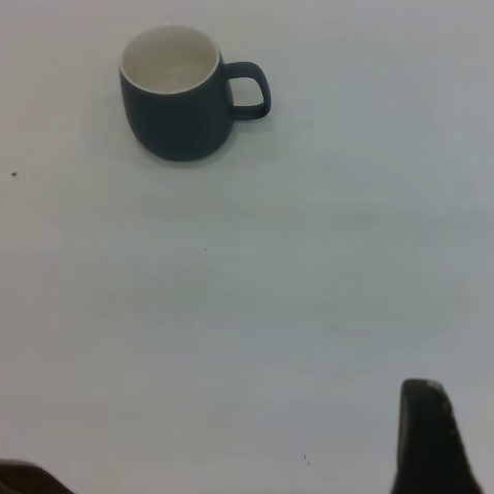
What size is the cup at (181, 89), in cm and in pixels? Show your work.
True size ~ 9.8 cm
Opposite edges: (130, 125), (223, 60)
Apparent size = sqrt((223 - 130)**2 + (125 - 60)**2) = 113 px
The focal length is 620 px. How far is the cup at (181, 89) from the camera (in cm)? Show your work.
Distance from the camera = focal length * true size / apparent size = 620 * 9.8 / 113 = 53.8 cm
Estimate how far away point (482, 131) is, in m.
0.586
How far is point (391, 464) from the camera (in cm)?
44.6
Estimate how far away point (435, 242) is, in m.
0.530
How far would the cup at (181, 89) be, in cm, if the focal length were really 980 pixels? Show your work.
Distance from the camera = focal length * true size / apparent size = 980 * 9.8 / 113 = 85.0 cm
